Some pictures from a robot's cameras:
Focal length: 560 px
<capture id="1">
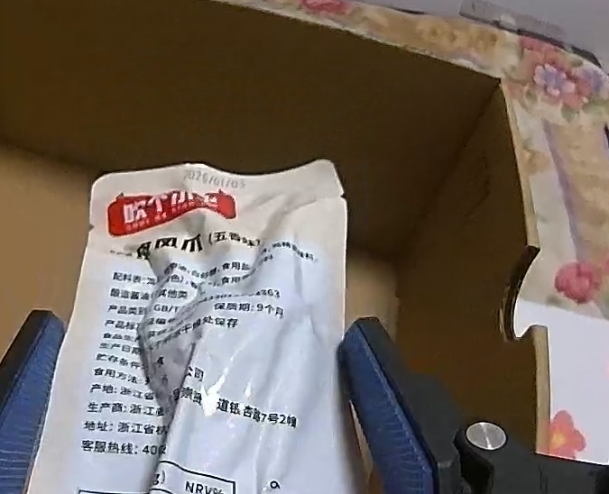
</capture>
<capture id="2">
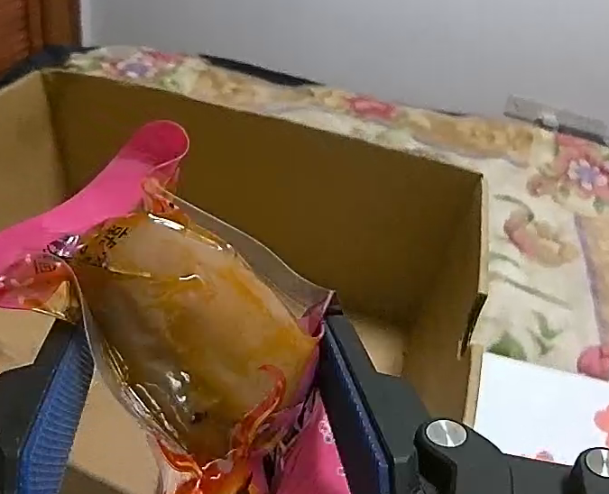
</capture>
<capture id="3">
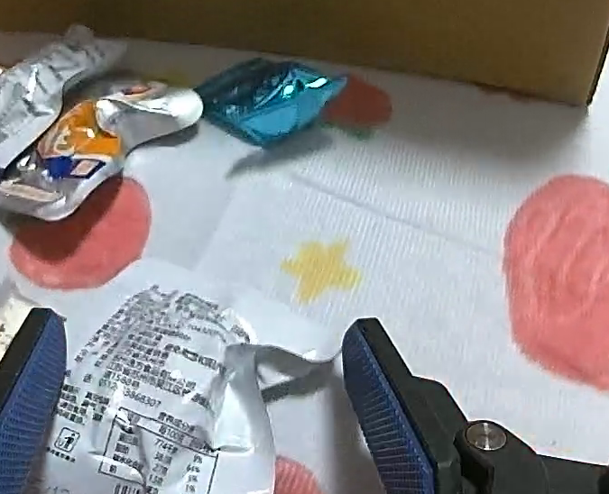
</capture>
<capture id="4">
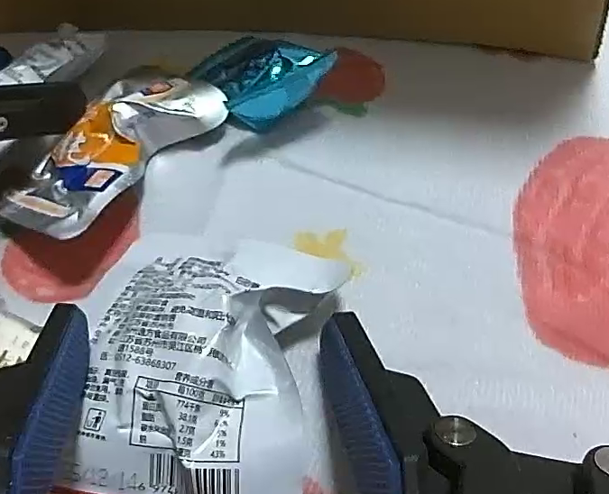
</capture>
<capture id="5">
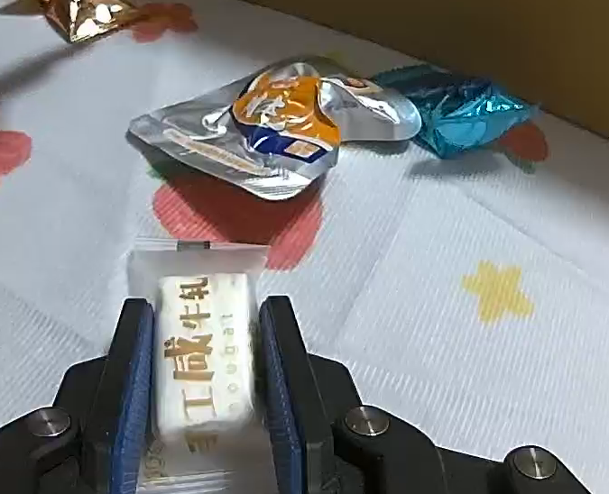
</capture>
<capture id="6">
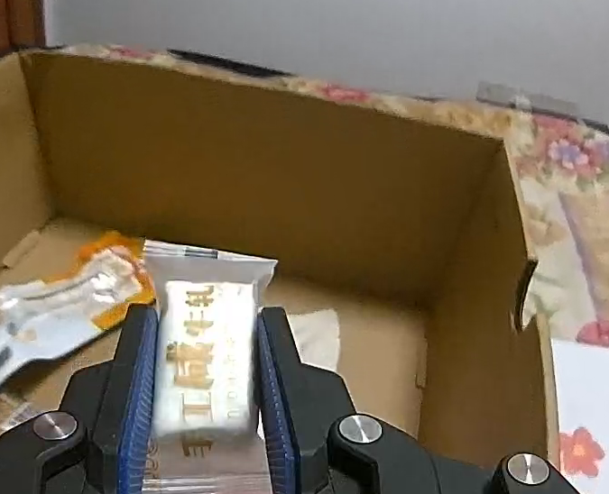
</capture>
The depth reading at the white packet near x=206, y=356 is 4.2 inches.
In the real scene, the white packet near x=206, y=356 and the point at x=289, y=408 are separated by 1.1 inches, point to point.
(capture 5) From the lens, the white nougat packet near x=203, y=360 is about 4.2 inches away.
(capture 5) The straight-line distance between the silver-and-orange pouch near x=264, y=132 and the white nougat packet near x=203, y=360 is 3.0 inches.
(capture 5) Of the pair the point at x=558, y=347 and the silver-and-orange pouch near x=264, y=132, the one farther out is the silver-and-orange pouch near x=264, y=132.
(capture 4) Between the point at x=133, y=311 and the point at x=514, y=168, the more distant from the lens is the point at x=514, y=168.
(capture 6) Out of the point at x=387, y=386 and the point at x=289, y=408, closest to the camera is the point at x=289, y=408.
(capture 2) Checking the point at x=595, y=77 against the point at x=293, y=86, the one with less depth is the point at x=293, y=86.
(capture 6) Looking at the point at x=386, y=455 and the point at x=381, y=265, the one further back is the point at x=381, y=265.
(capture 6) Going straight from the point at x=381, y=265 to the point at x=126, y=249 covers 6.3 inches.
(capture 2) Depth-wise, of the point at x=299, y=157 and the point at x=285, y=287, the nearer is the point at x=285, y=287.
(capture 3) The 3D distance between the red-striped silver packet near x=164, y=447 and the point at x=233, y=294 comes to 1.8 inches.
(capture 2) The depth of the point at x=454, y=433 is 3.2 inches.
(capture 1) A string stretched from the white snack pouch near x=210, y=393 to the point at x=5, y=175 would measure 10.4 inches.
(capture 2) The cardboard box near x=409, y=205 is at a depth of 12.7 inches.
